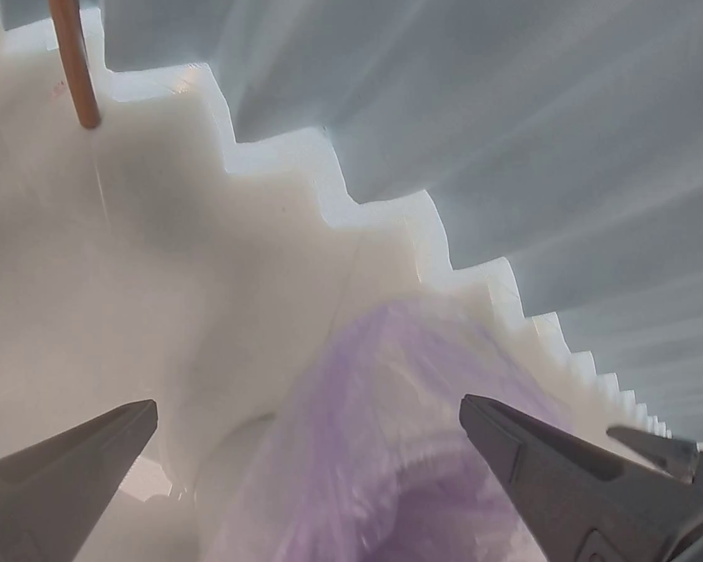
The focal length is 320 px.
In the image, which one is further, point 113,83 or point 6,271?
point 113,83

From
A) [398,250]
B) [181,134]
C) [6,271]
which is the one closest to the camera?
[6,271]

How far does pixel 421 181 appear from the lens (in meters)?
0.445

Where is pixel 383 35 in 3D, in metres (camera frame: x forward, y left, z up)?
(0.291, -0.043, 0.263)

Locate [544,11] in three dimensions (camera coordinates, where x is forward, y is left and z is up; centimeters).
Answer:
(18.0, -15.7, 19.8)

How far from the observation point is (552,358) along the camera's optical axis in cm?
67.9

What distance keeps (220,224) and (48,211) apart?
0.204 metres

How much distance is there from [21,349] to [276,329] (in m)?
0.279

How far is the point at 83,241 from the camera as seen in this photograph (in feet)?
0.890

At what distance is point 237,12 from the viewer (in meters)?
0.277

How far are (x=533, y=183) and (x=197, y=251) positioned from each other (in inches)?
16.61

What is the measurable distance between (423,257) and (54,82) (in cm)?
61.4

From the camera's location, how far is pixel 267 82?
0.282 m

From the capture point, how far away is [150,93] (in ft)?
1.113

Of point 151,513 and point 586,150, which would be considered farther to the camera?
point 586,150

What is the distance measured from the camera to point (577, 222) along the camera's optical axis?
340mm

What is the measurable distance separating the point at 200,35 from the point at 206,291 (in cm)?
33.3

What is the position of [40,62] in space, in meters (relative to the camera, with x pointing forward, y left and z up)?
(0.254, 0.424, 0.298)

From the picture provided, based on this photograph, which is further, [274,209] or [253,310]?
[274,209]

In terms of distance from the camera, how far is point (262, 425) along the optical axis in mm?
337

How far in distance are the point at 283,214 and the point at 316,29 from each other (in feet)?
0.758

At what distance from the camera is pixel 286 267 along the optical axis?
396 mm

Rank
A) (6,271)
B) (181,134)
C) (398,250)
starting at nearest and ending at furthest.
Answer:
(6,271) → (181,134) → (398,250)
